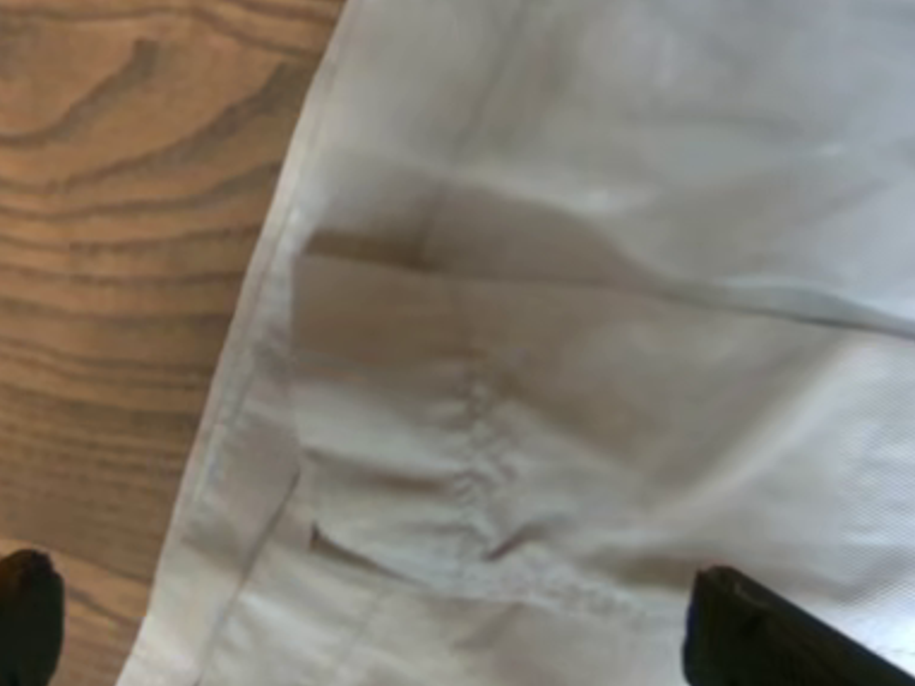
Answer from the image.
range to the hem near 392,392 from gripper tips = 2.7 in.
